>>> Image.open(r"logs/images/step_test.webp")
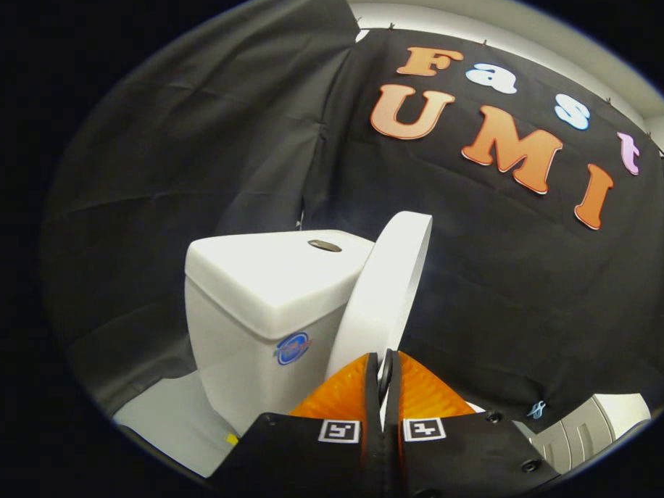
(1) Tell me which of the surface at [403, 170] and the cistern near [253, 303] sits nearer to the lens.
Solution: cistern near [253, 303]
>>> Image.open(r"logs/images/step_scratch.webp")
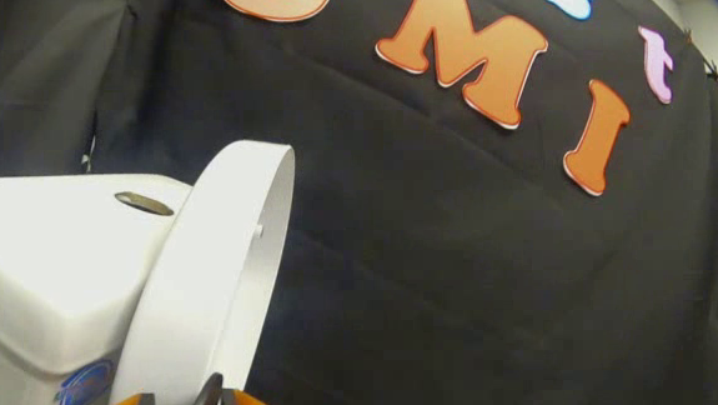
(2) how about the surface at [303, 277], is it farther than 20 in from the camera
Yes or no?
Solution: Yes
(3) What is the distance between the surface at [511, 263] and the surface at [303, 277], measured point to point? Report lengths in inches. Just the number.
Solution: 22.1
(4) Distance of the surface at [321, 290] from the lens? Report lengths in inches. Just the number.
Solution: 40.6
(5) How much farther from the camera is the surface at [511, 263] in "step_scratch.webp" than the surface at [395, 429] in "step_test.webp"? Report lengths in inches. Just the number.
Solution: 38.5
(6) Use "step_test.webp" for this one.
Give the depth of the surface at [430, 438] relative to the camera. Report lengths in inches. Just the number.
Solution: 1.9
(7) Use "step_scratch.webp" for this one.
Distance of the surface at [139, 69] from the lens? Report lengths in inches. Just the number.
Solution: 39.1
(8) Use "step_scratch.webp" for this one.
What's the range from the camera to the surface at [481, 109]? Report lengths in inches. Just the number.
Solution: 39.8
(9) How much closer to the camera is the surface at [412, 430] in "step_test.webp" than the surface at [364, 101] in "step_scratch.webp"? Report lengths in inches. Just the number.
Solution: 37.4
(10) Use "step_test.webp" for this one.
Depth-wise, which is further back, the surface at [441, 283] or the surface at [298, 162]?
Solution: surface at [298, 162]
